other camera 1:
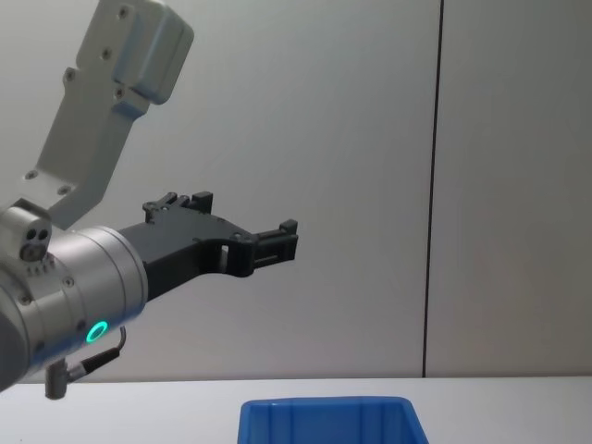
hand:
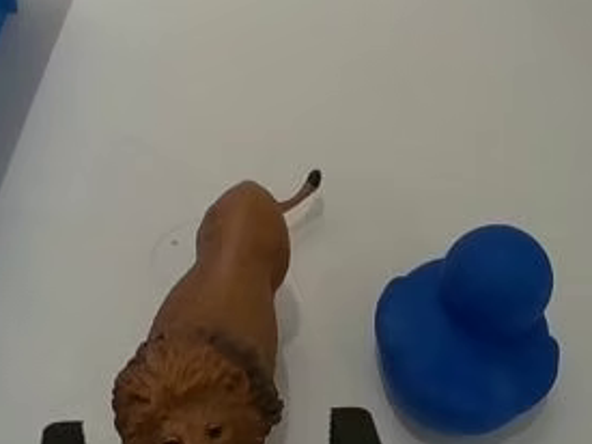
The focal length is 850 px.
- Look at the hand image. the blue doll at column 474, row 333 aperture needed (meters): 0.041
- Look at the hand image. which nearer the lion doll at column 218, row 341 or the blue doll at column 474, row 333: lion doll
